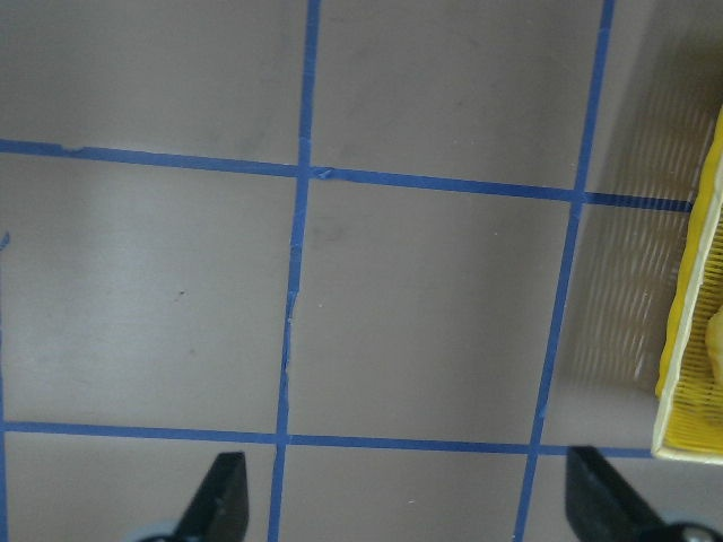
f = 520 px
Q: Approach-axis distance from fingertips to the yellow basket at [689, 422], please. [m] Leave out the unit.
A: 0.292
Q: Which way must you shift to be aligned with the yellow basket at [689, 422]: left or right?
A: right
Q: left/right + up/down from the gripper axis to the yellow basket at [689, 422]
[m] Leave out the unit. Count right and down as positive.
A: (0.276, 0.104)
